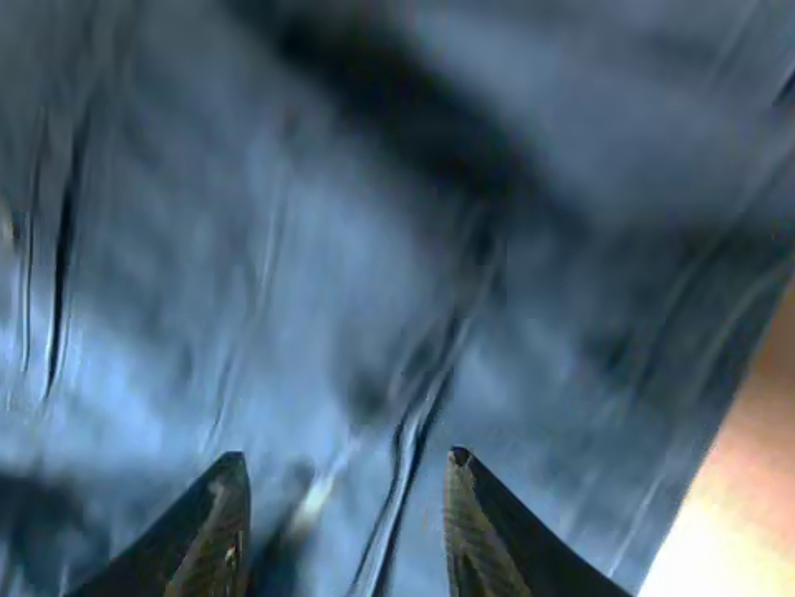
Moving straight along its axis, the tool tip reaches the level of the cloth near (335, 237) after 7.8cm.
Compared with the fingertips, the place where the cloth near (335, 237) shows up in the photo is higher.
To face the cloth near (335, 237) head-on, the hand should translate 0.3cm to the left and 2.1cm up.
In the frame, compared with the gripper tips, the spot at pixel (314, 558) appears lower.
